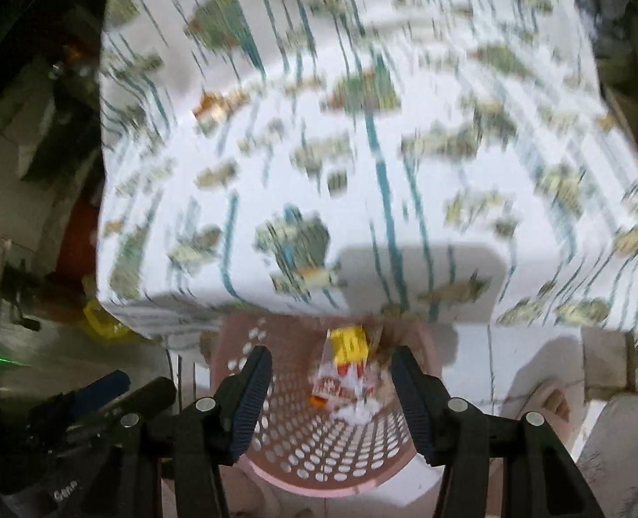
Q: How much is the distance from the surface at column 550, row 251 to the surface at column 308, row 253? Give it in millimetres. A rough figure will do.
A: 139 millimeters
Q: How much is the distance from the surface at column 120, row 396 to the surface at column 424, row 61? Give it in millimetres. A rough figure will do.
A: 393 millimeters
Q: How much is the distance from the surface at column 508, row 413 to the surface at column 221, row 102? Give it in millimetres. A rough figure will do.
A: 605 millimeters
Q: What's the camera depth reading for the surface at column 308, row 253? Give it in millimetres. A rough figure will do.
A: 153 millimeters
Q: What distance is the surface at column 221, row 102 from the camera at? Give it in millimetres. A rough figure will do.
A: 260 millimeters
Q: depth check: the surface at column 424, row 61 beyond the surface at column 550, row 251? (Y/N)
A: Y
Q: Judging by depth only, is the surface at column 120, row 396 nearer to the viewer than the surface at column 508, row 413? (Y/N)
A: Y
